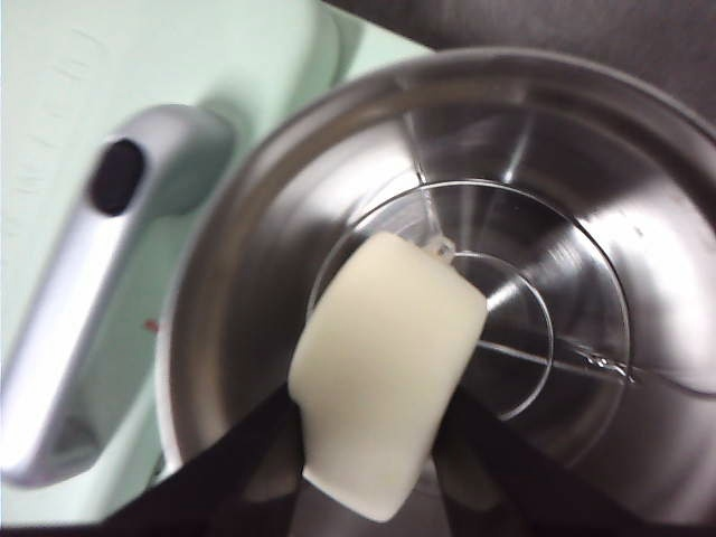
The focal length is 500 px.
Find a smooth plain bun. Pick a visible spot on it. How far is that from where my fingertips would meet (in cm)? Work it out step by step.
Where the fingertips would meet: at (371, 387), depth ≈ 12.3 cm
Smooth plain bun: at (385, 375), depth ≈ 9.6 cm
Forward = object depth - fingertip depth = 9.6 - 12.3 = -2.7 cm
Right of the fingertips ≈ 0.3 cm
Down from the fingertips ≈ -0.9 cm
Distance = sqrt(forward^2 + right^2 + down^2) = sqrt((-2.7)^2 + 0.3^2 + (-0.9)^2) = 2.9 cm
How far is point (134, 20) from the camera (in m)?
0.182
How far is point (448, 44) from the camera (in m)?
0.249
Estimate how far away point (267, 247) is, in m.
0.153
